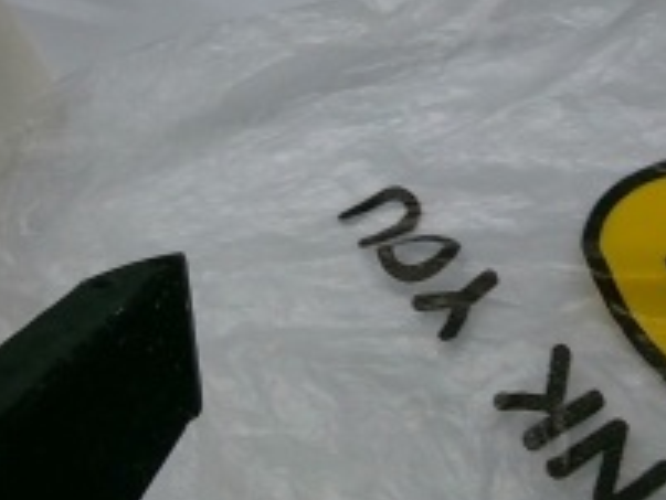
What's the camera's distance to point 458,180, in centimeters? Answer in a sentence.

That's 25.3 centimeters.

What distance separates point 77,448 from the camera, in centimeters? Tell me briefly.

Roughly 7.3 centimeters from the viewpoint.

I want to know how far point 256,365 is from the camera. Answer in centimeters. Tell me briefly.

Depth: 23.3 centimeters.

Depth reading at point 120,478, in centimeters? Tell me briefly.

Estimated at 8.0 centimeters.

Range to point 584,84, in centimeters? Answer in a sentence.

It's 25.2 centimeters away.

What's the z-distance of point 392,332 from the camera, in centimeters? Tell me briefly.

Looks like 22.4 centimeters.

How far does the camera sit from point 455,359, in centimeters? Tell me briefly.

Maybe 21.2 centimeters.

